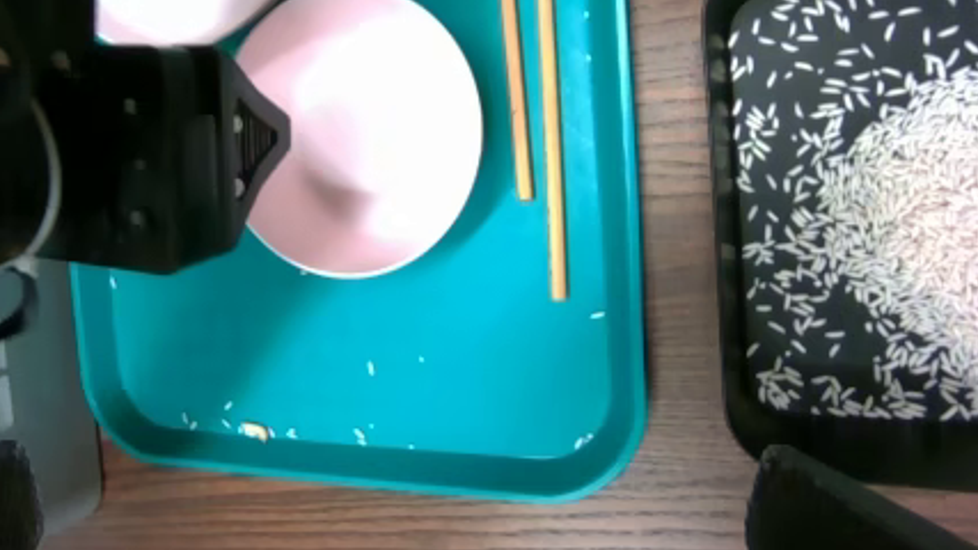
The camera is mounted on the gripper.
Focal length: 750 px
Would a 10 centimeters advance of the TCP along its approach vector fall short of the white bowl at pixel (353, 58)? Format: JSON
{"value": true}
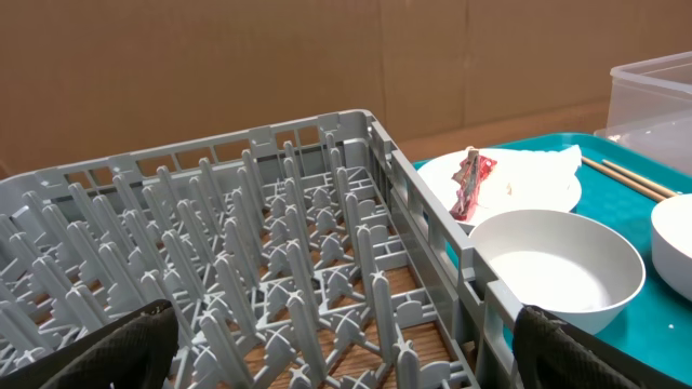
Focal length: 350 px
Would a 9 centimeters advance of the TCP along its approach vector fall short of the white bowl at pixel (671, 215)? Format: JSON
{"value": true}
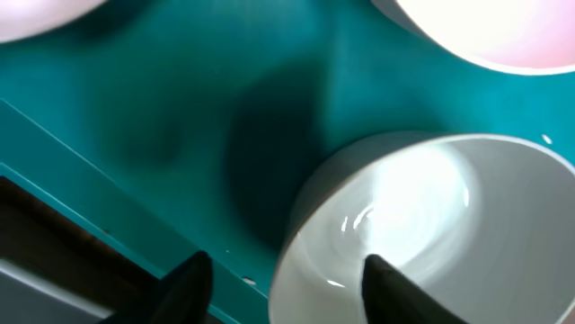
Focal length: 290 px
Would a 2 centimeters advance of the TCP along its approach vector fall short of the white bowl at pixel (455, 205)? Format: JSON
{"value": true}
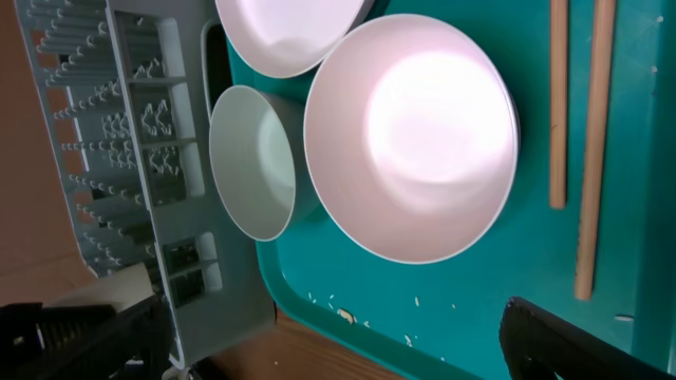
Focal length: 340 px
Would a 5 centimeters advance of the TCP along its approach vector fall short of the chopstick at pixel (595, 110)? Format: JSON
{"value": true}
